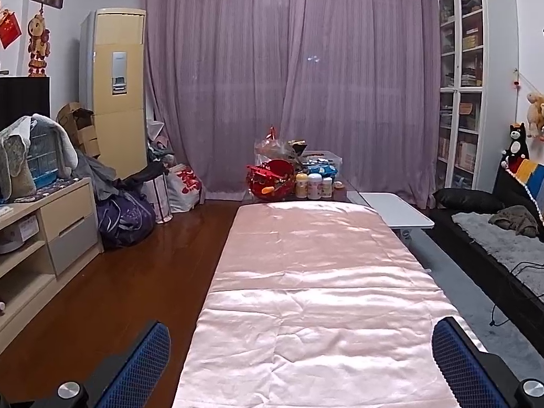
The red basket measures 0.200 m across.
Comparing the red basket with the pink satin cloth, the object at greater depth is the red basket.
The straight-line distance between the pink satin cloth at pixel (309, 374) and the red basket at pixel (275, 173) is 1.055 m.
